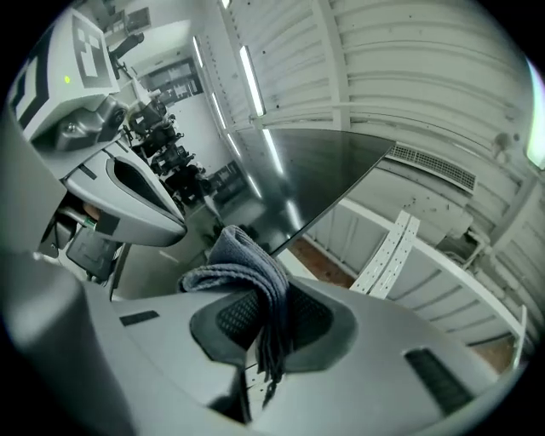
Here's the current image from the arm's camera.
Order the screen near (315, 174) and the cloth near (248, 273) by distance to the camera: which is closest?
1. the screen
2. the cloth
2
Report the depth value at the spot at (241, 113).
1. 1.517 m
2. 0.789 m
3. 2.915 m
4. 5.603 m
3
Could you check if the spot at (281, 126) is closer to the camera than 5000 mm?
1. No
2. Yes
2
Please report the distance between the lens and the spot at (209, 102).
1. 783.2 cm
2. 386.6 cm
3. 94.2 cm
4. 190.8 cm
2
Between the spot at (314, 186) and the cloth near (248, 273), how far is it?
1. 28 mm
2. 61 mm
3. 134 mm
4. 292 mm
3
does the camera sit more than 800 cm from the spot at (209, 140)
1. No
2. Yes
1
